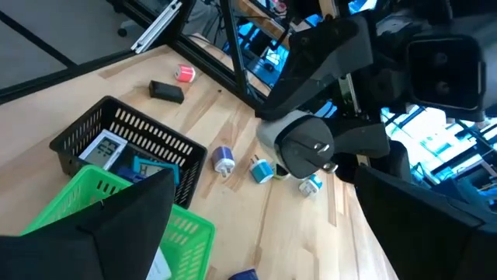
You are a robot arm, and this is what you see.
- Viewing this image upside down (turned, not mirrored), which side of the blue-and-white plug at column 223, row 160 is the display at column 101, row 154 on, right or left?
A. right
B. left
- A
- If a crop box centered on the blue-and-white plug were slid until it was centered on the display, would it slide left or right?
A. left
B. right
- A
